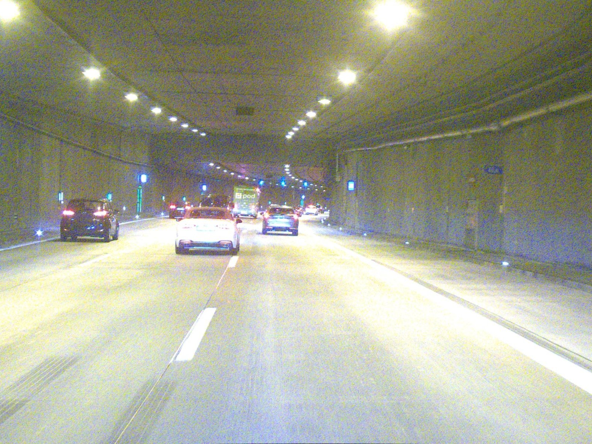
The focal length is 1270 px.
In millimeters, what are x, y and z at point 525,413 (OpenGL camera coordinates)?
(1719, -1420, -9477)

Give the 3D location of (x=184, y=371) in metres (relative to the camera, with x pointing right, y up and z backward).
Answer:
(-1.04, -1.38, -11.80)

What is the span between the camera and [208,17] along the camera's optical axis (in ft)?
77.3

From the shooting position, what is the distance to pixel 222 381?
11086mm

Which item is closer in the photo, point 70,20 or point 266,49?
point 70,20

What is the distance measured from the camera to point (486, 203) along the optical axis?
1554 inches

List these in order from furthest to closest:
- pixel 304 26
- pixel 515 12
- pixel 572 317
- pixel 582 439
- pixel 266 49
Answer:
1. pixel 266 49
2. pixel 304 26
3. pixel 515 12
4. pixel 572 317
5. pixel 582 439

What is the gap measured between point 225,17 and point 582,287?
27.1ft

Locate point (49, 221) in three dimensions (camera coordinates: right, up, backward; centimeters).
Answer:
(-1047, 2, -5387)

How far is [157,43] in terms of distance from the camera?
27819 millimetres

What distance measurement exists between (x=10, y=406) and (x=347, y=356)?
168 inches

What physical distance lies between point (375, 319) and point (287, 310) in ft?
5.91

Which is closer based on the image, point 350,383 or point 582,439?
point 582,439

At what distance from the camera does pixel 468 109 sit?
4226 cm

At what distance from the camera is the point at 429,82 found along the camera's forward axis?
34.8 meters

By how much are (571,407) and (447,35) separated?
52.3 ft

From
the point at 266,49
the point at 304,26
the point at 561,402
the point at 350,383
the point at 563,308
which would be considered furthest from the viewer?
the point at 266,49

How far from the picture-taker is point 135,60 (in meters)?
31.7

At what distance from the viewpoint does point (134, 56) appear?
30700 millimetres

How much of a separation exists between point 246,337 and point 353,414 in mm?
5424

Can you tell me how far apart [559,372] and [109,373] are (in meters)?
4.16

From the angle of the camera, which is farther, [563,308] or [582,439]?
[563,308]

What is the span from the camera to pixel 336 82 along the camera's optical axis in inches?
1394
